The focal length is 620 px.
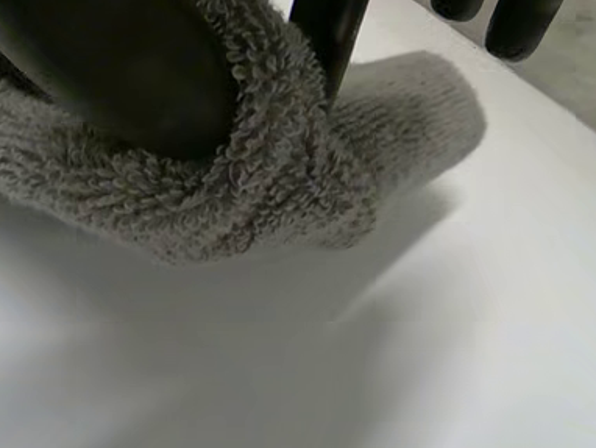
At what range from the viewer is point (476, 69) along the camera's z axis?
58.9 cm

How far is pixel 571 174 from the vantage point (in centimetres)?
49.1

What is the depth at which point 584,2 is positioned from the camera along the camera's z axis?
58.5 cm

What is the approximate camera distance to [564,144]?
52.9cm

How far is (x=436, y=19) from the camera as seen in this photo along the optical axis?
0.657 meters

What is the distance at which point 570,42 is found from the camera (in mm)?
601
